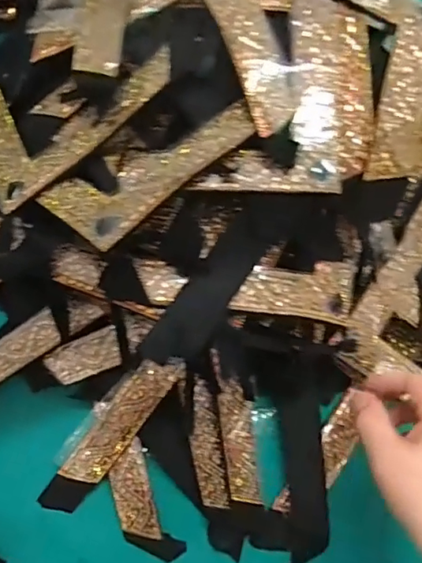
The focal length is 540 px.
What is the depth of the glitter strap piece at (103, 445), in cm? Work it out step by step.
Endpoints: (173, 358), (54, 509)
True span ~ 15.0 cm
Span in the image = sqrt((173 - 54)**2 + (509 - 358)**2) = 192 px
Distance = focal length * true span / span in the image = 540 * 15.0 / 192 = 42.2 cm
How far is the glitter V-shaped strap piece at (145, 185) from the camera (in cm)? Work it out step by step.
Endpoints: (54, 215), (253, 126)
True span ~ 14.0 cm
Span in the image = sqrt((253 - 54)**2 + (215 - 126)**2) = 218 px
Distance = focal length * true span / span in the image = 540 * 14.0 / 218 = 34.7 cm
